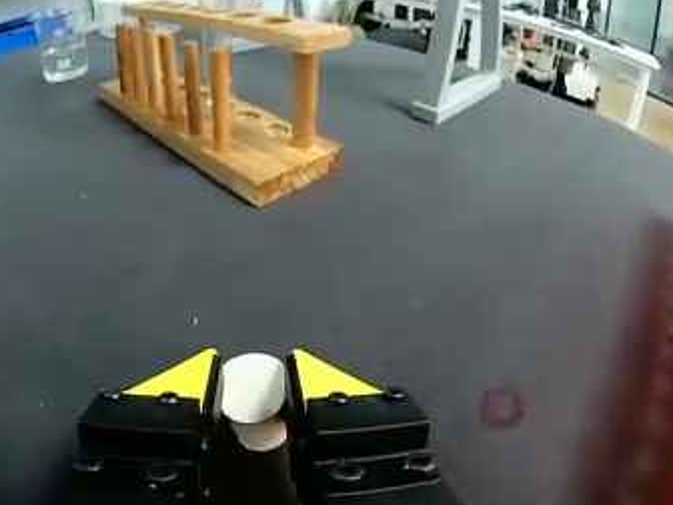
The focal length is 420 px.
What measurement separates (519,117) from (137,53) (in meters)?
0.34

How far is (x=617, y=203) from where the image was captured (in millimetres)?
254

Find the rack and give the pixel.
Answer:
[211,103]

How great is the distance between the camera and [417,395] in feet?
0.46

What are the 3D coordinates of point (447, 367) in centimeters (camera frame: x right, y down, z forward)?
(4.2, 4.3, 14.9)

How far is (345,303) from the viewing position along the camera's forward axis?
170 mm

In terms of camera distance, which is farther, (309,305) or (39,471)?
(309,305)

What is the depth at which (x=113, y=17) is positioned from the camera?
517 mm

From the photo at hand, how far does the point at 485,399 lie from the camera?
13.8cm

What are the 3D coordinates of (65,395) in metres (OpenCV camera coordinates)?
(-0.090, 0.053, 0.118)

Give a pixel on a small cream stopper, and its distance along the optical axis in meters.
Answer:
(253, 397), 0.102 meters

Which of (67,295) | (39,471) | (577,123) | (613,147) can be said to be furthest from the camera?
(577,123)

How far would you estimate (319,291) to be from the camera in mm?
175

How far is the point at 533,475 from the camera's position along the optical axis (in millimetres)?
115

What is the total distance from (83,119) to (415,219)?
279 millimetres

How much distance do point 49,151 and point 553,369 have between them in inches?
13.16

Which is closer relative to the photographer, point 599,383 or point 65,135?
point 599,383

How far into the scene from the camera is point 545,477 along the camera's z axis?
11.4 centimetres

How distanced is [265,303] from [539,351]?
114mm
